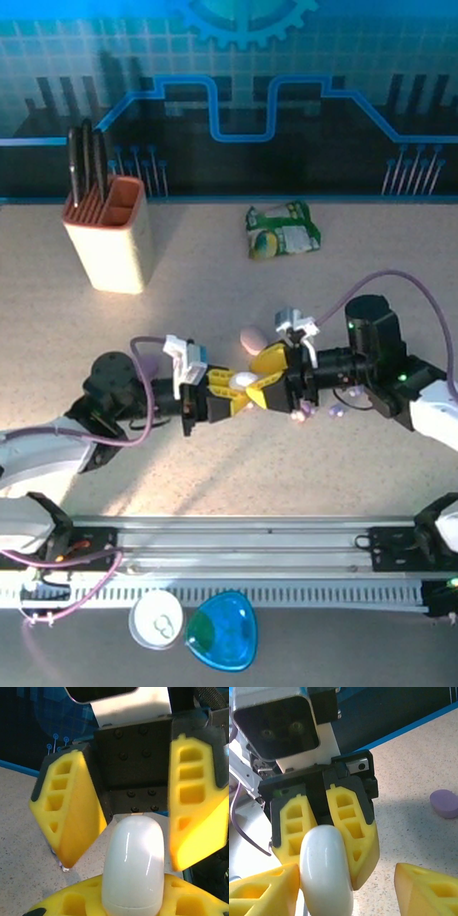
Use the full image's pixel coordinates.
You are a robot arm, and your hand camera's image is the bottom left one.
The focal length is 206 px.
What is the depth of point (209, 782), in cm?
8.7
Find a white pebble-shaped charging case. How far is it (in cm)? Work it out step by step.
Pixel: (133, 871)
Edges: (103, 872), (163, 875)
Size in pixels = sqrt((163 - 103)**2 + (875 - 872)**2) = 60 px
Physical size ~ 1.9 cm
Distance = focal length * physical size / size in pixels = 206 * 1.9 / 60 = 6.5 cm
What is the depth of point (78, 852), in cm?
10.6
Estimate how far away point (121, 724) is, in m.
0.13
